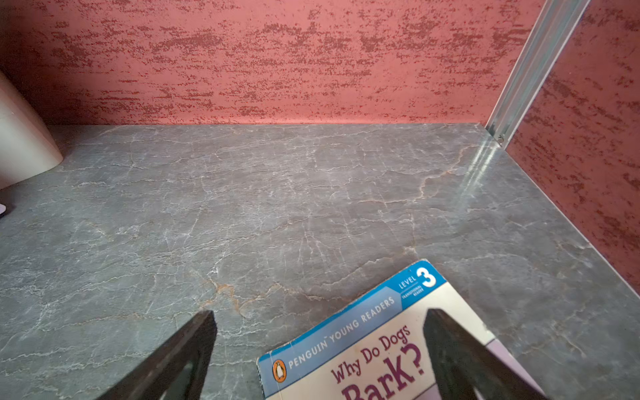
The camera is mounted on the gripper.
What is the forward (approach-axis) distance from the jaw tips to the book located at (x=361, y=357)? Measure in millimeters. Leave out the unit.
30

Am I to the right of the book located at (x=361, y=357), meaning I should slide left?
No.

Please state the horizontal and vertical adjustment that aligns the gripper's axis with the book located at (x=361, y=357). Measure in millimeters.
right: 30, down: 74

